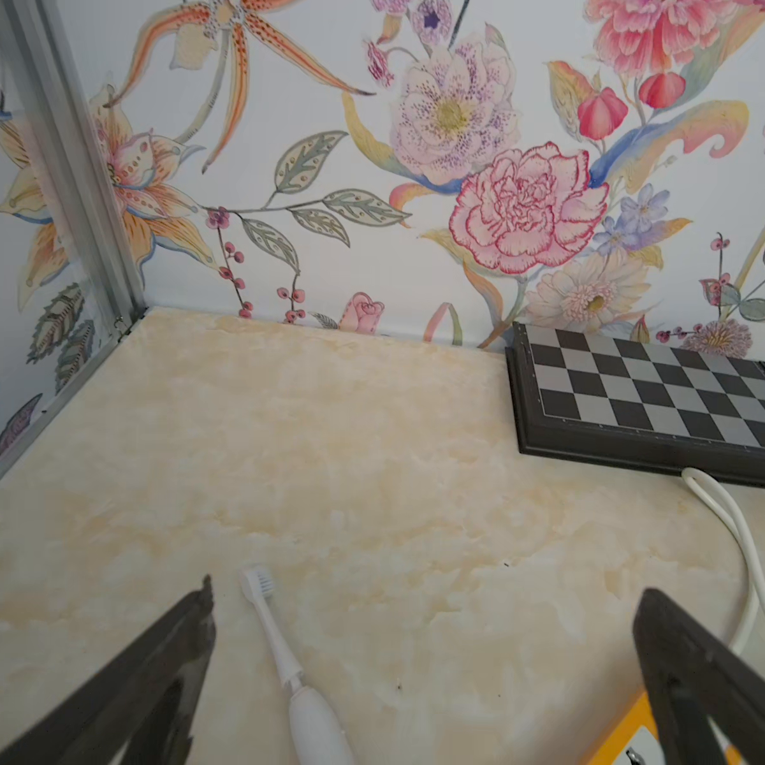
* **the white electric toothbrush horizontal side vs hand:** left
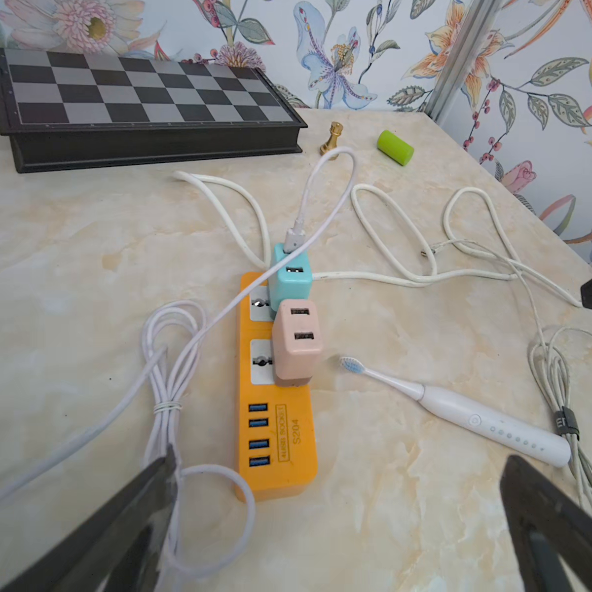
* **the orange power strip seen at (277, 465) horizontal side vs hand:** left
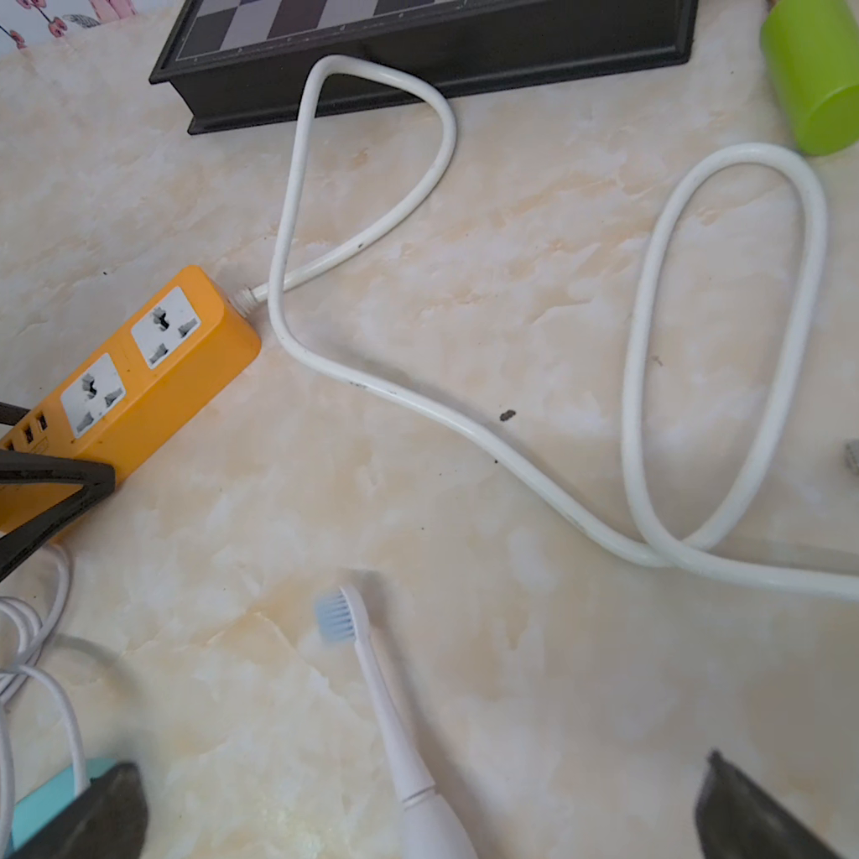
* **the orange power strip horizontal side vs hand:** left
